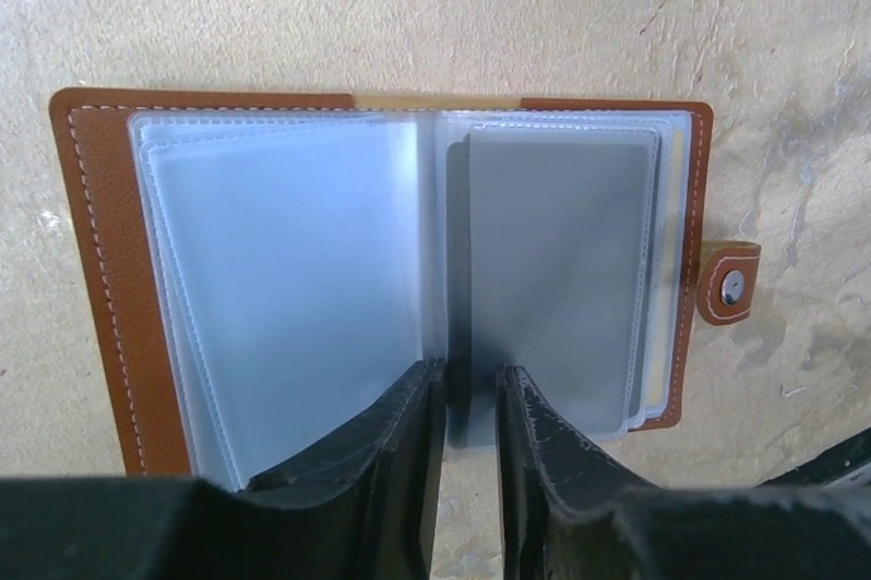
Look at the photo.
### The open card holder located at 94,281 within 7 centimeters of the fingers' ends?
No.

### Along the approach axis only, how far from the fingertips to the grey credit card located at 561,268?
Still 2.3 centimeters.

### how far left or right do the fingers have to go to be in line with the grey credit card located at 561,268
Maybe 2.5 centimeters to the right.

